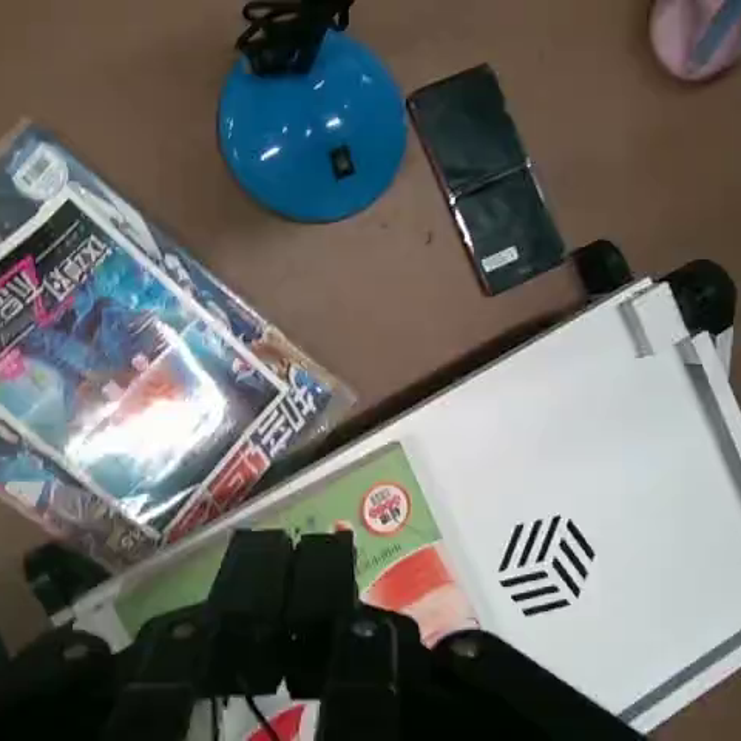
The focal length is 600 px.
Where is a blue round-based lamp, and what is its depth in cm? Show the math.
Position in the image: (311, 127)
Edge pixels: (218, 111), (405, 111)
Apparent size = 405 - 218 = 187 px
True size ≈ 13.8 cm
Depth = focal length · true size / apparent size = 600 · 13.8 / 187 = 44.3 cm
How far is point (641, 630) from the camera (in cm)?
39.0
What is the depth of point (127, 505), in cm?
39.4
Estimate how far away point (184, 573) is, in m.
0.312
